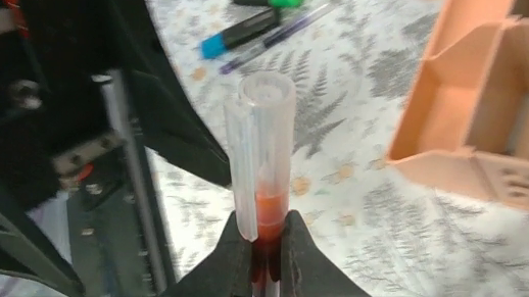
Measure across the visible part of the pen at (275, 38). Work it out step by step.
Actual span ≈ 14.3 cm
Edge pixels: (220, 72), (330, 5)
Span in the image = √((330 − 220)² + (72 − 5)²) = 129 px
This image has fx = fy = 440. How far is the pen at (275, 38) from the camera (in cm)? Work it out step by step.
Depth = focal length × actual span ÷ span in the image = 440 × 14.3 ÷ 129 = 48.8 cm
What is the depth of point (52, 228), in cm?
59.3
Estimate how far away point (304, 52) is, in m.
0.45
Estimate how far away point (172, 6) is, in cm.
62.6
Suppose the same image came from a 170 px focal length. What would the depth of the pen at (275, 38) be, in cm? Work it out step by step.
Depth = focal length × actual span ÷ span in the image = 170 × 14.3 ÷ 129 = 18.8 cm
